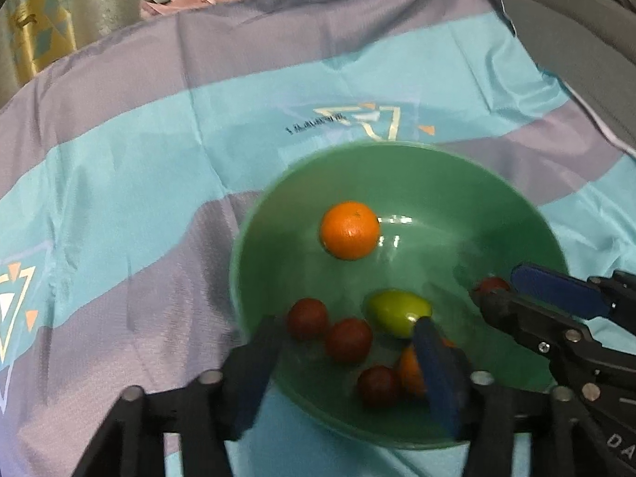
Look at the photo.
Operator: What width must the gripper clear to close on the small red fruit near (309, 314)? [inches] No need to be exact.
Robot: approximately 1 in
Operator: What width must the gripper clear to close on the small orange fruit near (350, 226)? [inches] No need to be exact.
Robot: approximately 2 in
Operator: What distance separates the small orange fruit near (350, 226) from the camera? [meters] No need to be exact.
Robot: approximately 0.21 m
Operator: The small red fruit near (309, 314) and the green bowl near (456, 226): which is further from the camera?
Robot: the green bowl
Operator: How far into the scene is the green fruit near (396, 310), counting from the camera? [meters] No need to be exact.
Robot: approximately 0.18 m
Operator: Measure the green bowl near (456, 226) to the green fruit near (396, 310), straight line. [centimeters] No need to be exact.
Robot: approximately 10 cm
